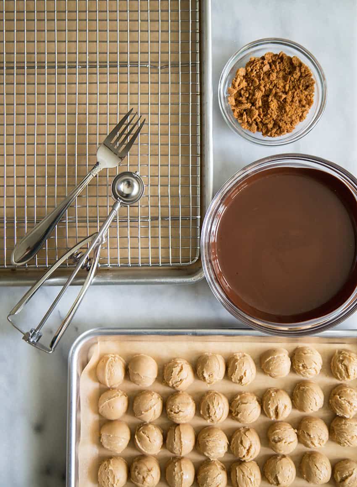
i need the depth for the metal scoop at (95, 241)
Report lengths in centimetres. approx. 53.2 centimetres
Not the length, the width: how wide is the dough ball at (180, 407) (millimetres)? approx. 29 millimetres
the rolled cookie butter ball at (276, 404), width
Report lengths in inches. approx. 1.0 inches
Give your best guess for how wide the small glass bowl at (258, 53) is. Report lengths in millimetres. approx. 101 millimetres
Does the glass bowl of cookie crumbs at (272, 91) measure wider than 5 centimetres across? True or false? true
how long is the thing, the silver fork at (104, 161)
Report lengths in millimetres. approx. 173 millimetres
